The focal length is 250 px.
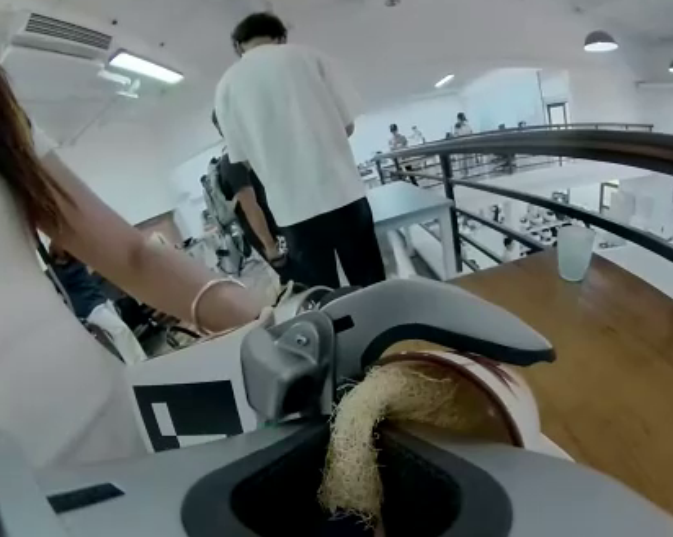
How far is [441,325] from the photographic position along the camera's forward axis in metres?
0.101

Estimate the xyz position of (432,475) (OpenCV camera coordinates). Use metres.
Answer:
(0.027, 0.061, 0.055)

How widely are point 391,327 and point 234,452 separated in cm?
7.9

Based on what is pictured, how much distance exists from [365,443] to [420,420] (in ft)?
0.084

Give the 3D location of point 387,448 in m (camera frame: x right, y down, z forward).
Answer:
(0.018, 0.066, 0.076)

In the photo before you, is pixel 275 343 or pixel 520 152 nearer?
pixel 275 343

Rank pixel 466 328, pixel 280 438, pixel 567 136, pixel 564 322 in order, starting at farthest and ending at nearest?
pixel 567 136 → pixel 564 322 → pixel 466 328 → pixel 280 438

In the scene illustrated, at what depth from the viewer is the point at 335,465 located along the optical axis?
3.13 inches

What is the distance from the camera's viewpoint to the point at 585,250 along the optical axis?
0.352 metres

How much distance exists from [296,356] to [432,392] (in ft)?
0.199

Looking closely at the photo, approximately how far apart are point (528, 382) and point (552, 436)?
0.277ft

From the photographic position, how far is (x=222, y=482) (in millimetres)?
49

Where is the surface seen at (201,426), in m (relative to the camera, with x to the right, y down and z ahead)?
(-0.060, 0.067, 0.088)

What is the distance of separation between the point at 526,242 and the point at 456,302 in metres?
0.968

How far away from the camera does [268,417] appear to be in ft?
0.287

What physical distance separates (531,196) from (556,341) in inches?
25.76

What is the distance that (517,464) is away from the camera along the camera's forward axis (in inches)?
1.91

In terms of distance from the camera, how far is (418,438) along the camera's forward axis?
0.071 metres

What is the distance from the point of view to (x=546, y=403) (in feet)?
0.719

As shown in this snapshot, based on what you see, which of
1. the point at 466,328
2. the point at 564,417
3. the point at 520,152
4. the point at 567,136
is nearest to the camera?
the point at 466,328

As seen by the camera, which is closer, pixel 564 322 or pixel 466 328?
pixel 466 328

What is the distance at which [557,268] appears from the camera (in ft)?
1.419

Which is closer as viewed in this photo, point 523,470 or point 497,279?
point 523,470
